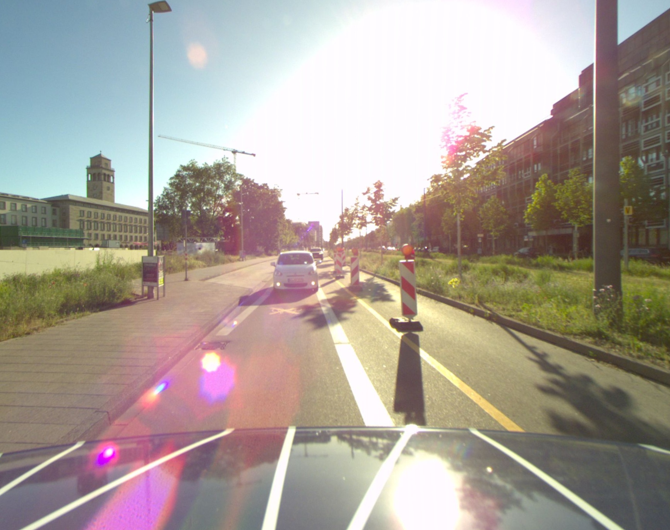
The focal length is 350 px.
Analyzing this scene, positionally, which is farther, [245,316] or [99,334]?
[245,316]

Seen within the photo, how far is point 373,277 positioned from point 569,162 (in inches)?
2037

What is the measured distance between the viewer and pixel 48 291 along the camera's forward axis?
8582mm

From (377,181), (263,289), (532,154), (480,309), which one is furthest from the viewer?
(532,154)

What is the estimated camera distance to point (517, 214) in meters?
69.1

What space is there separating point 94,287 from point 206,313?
13.0 feet

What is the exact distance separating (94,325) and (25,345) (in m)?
1.54

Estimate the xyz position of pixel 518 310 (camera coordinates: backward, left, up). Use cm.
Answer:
(-842, -393, -98)

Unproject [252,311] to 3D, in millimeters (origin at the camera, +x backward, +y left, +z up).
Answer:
(-9641, 2371, -1288)

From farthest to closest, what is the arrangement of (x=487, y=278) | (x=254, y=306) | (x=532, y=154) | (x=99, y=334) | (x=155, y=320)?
1. (x=532, y=154)
2. (x=487, y=278)
3. (x=254, y=306)
4. (x=155, y=320)
5. (x=99, y=334)

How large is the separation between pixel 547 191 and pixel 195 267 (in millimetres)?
41595

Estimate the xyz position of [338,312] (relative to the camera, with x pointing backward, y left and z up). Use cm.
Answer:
(-915, 0, -120)

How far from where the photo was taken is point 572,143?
54857mm

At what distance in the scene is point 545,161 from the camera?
59.5 metres

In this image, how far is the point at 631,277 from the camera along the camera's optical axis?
17.2m

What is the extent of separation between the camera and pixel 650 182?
108ft

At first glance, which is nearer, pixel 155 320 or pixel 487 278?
pixel 155 320

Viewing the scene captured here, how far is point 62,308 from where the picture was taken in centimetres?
767

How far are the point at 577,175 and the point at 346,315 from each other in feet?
73.2

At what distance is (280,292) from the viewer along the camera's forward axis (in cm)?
1220

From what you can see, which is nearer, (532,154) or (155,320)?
(155,320)

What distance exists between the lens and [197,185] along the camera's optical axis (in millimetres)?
70775

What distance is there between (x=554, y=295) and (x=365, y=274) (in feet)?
38.7
